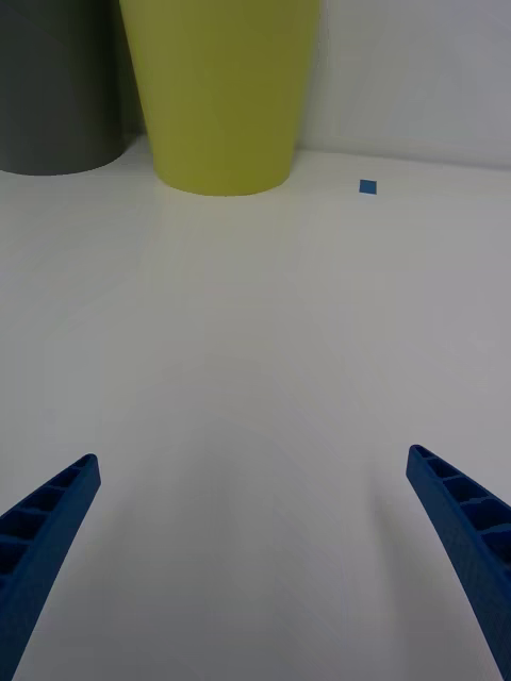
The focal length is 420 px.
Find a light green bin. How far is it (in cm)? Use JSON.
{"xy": [225, 89], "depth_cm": 36.5}
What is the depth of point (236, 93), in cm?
36.9
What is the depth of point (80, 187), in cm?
44.1
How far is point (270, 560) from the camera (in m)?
0.175
